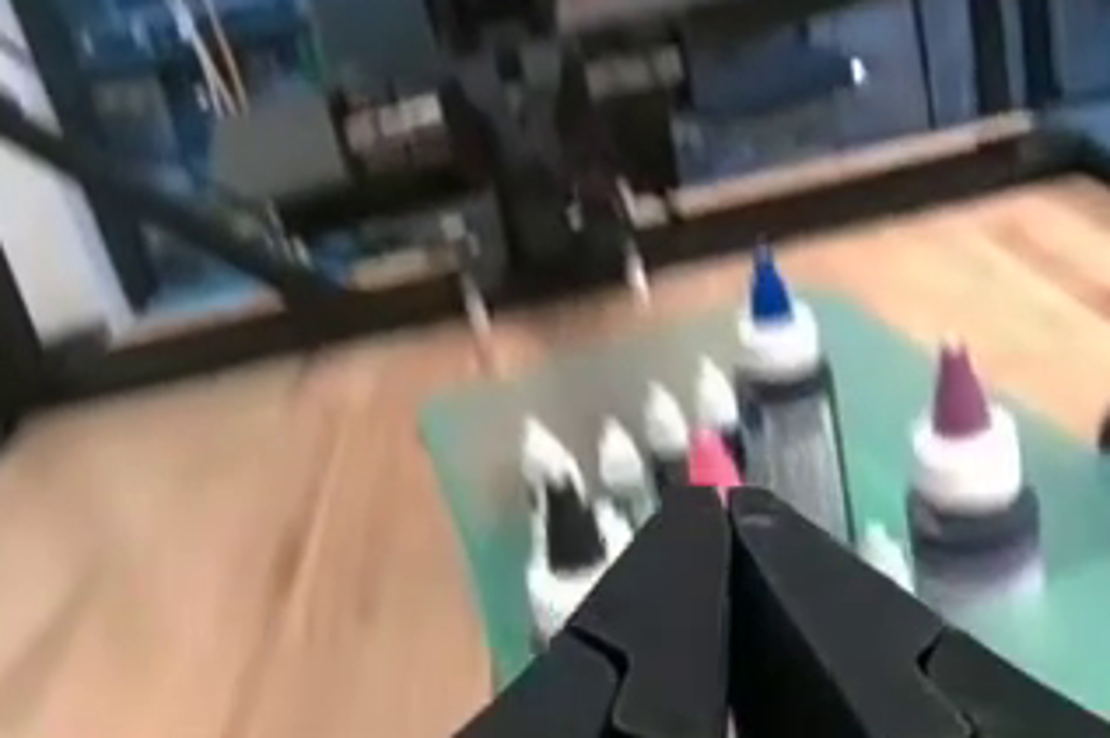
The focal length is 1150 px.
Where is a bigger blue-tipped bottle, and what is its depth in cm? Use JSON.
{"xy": [789, 407], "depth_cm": 38.4}
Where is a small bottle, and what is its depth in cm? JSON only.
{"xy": [663, 417], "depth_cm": 47.0}
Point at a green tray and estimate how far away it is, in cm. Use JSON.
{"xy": [1083, 631], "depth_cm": 27.3}
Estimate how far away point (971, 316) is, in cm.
59.1
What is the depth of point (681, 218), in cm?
79.3
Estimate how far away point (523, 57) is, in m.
0.551
